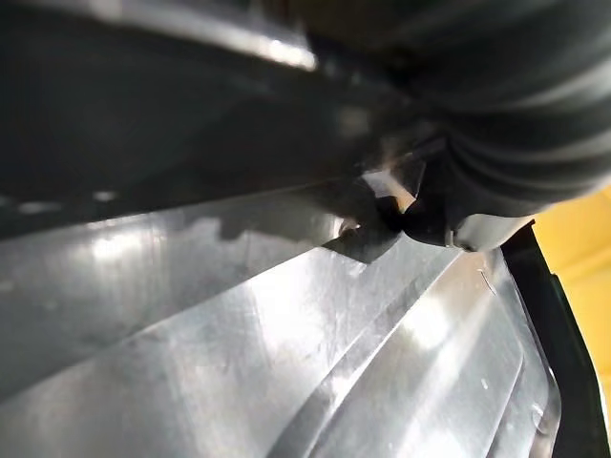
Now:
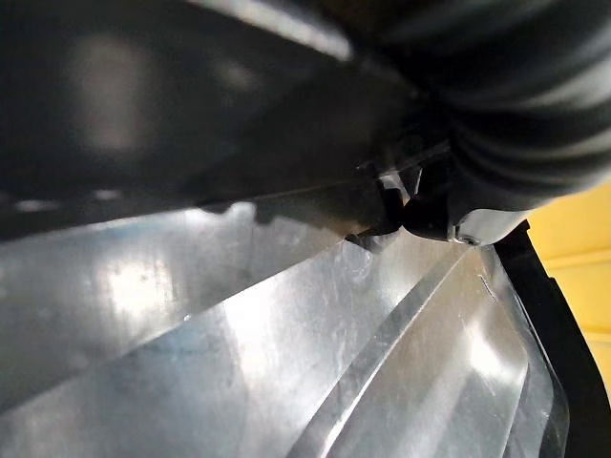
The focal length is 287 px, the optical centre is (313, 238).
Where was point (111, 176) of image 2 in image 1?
on the gripper
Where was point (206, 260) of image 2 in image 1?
moved
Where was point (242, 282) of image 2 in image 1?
moved
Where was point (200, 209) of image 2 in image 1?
moved
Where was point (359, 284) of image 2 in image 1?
moved
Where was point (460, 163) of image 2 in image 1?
on the gripper
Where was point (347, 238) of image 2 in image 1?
moved
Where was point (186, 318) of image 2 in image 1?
moved
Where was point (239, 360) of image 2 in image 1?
moved
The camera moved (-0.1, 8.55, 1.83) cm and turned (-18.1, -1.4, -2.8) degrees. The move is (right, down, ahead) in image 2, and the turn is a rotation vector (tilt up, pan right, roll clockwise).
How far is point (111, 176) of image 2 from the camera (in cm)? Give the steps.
In image 1: it moves with the camera, so can't triangulate
Depth ≈ 5.0 cm
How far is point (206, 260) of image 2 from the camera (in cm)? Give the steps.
In image 1: it moved, so can't triangulate
Depth ≈ 6.3 cm
